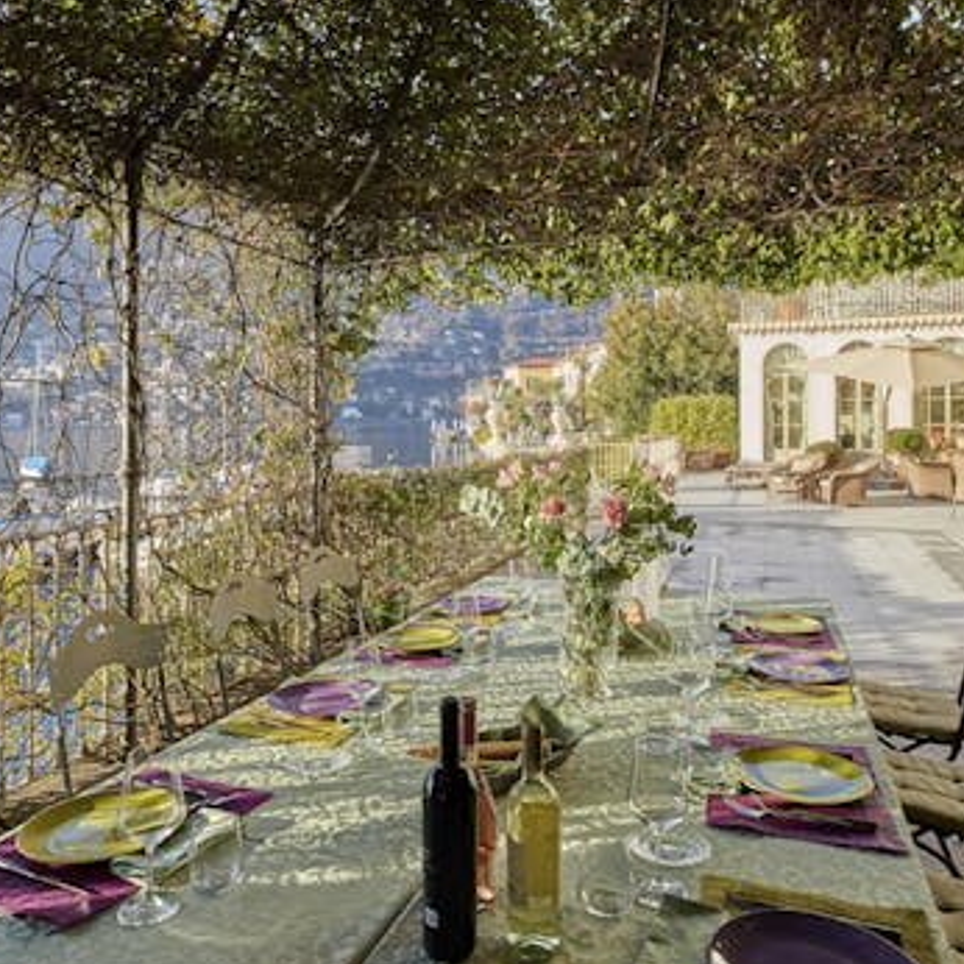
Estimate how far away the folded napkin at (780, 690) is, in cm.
234.2
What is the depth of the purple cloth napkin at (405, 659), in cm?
261.5
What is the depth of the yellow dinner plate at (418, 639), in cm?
280.1
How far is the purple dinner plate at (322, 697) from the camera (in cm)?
226.2
